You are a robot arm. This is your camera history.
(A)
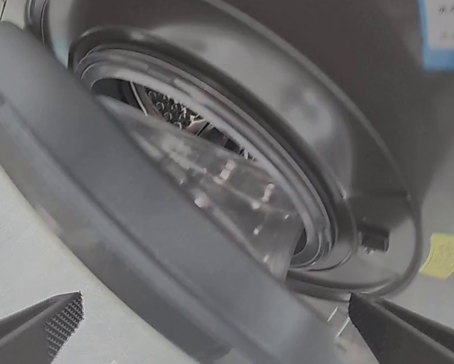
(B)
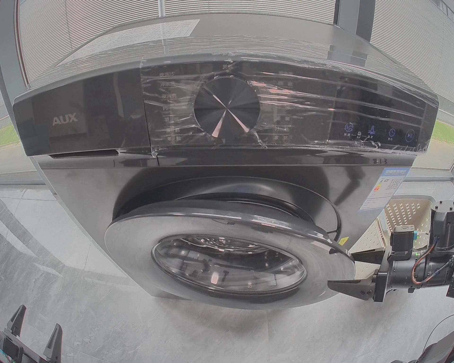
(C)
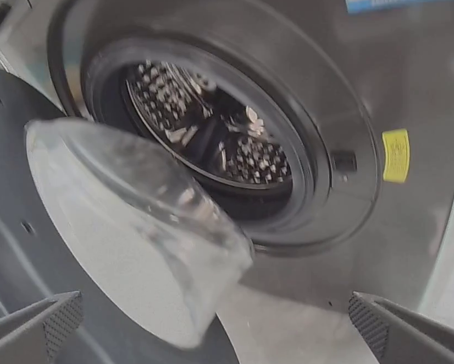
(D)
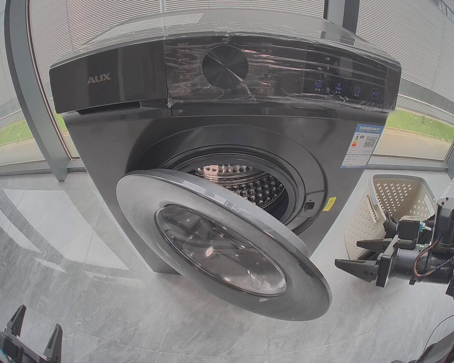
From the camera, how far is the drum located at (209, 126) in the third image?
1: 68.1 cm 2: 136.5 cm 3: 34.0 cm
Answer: 1
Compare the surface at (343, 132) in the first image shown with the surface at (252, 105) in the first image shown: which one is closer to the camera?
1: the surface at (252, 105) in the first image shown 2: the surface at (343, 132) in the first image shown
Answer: 2
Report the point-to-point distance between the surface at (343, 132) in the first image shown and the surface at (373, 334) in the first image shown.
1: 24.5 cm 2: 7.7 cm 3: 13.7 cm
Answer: 2
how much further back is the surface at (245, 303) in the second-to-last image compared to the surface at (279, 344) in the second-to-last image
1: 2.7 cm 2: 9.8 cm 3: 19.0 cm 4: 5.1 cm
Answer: 2
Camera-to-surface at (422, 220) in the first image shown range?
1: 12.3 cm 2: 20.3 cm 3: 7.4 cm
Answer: 1
